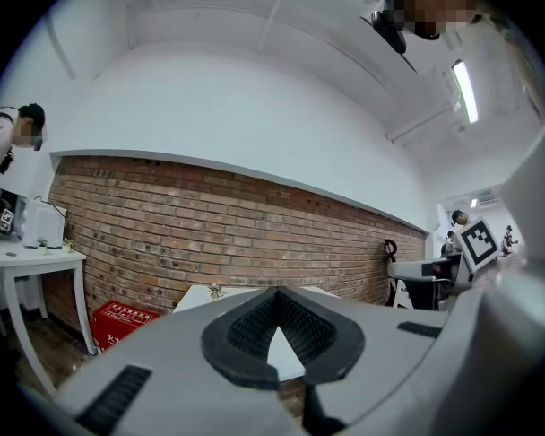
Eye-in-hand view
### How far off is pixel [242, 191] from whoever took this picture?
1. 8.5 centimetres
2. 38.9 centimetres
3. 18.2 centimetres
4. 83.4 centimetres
4.

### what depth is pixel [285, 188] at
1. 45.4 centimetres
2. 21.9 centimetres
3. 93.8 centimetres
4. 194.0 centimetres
3.

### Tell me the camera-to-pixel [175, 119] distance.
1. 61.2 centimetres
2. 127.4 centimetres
1.

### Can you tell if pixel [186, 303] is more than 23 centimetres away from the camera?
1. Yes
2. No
1.

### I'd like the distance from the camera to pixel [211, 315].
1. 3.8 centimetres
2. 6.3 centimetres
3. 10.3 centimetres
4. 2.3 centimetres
2.

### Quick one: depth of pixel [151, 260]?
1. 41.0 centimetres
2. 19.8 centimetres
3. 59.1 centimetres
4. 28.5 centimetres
3.

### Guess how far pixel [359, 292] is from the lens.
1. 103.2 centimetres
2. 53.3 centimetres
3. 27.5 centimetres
1.

